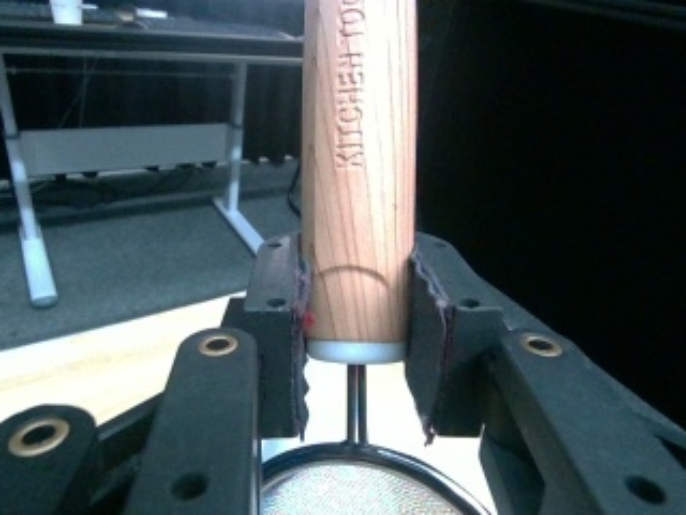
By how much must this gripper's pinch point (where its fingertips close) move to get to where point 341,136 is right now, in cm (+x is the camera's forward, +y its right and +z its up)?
(-1.9, -0.2, 3.1)

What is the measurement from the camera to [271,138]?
2.235m

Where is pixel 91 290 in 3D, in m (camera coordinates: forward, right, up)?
(1.341, -0.760, -0.100)

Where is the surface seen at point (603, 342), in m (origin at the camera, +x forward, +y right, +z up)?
(1.189, 0.637, -0.208)

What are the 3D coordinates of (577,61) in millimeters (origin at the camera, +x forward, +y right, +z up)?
(1127, 548, 461)

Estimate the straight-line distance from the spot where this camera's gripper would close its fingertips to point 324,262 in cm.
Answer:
1.9

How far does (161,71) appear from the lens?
5.442ft

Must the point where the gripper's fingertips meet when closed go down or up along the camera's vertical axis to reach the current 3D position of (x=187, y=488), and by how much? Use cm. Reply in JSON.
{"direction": "down", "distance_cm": 1.8}

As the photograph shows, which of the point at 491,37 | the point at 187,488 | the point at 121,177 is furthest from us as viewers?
the point at 121,177

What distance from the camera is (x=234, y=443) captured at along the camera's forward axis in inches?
2.09

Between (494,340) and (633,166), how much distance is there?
3.932 ft

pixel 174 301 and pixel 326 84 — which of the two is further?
pixel 174 301

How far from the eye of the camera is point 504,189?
52.87 inches

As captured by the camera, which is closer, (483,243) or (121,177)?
(483,243)

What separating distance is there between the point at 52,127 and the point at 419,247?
6.040 feet

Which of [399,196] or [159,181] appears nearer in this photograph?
[399,196]

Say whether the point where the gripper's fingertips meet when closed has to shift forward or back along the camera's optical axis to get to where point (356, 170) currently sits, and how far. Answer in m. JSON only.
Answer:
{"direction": "back", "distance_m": 0.019}

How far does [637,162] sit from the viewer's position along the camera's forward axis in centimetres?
107.2

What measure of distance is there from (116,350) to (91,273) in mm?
1114

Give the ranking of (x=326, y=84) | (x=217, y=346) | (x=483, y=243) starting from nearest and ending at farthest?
1. (x=217, y=346)
2. (x=326, y=84)
3. (x=483, y=243)

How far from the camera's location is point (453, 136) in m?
1.452

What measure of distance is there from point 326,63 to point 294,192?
6.906 ft

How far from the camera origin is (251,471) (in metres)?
0.051

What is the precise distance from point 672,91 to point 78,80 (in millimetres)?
1683

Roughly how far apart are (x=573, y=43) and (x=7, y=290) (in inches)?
64.37

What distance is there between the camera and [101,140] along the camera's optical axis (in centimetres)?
142.2

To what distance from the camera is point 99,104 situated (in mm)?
1597
